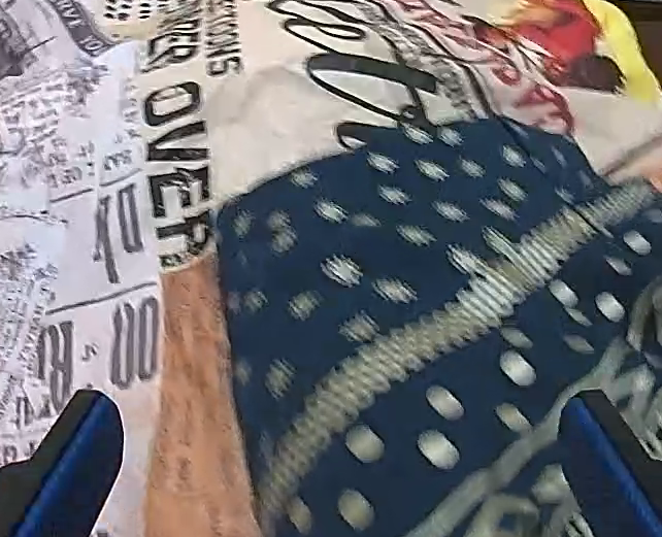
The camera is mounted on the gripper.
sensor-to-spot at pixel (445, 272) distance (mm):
223
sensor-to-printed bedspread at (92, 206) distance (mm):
387
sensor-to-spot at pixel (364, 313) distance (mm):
213
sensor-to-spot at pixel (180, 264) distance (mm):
373
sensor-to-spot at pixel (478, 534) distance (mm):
156
